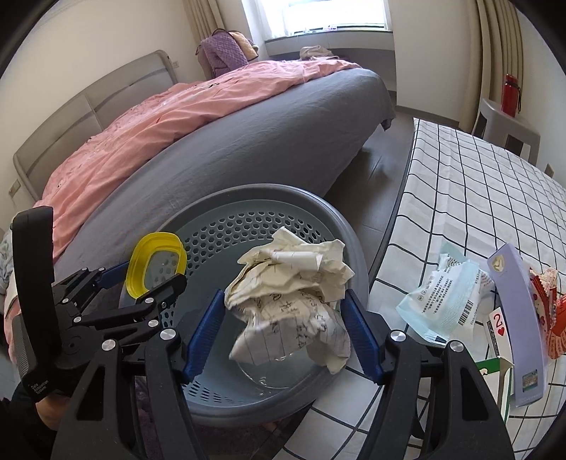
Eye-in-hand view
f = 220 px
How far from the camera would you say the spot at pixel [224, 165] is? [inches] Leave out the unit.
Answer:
13.8
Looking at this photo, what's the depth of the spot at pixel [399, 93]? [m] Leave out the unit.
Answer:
1.342
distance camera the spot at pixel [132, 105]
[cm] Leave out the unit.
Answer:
140.3
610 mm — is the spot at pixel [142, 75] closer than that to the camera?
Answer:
No.
